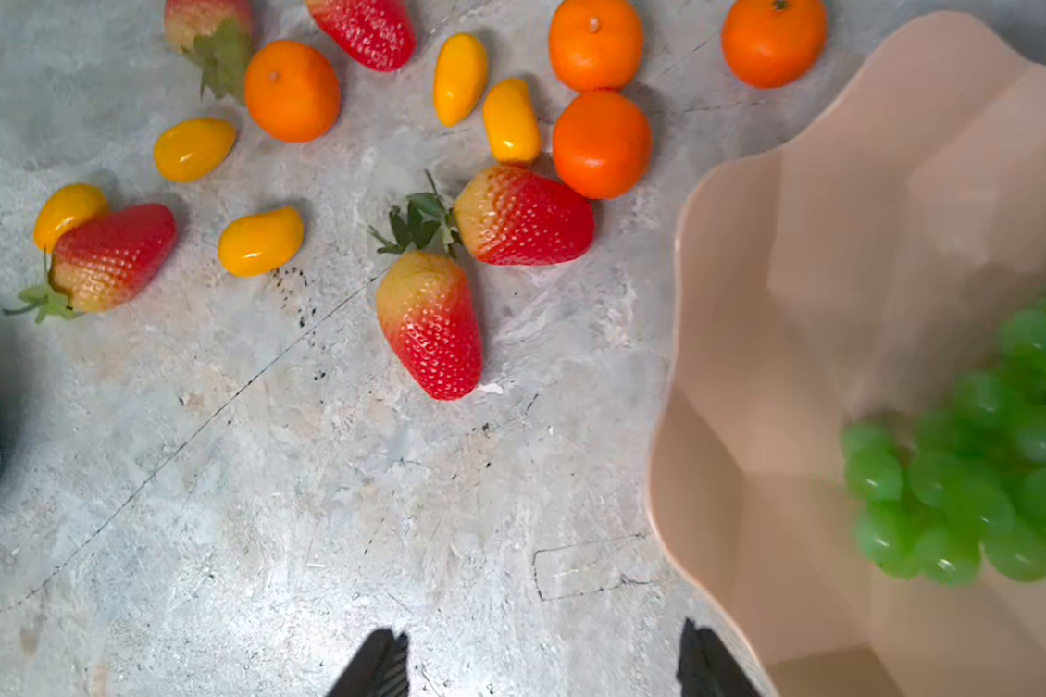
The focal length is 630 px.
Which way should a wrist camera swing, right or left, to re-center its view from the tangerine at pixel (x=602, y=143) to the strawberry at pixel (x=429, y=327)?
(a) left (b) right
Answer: a
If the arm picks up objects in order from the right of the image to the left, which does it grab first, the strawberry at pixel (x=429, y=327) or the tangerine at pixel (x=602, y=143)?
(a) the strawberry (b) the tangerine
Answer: b
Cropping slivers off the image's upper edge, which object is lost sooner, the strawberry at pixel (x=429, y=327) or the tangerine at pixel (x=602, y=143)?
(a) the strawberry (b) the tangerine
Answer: b
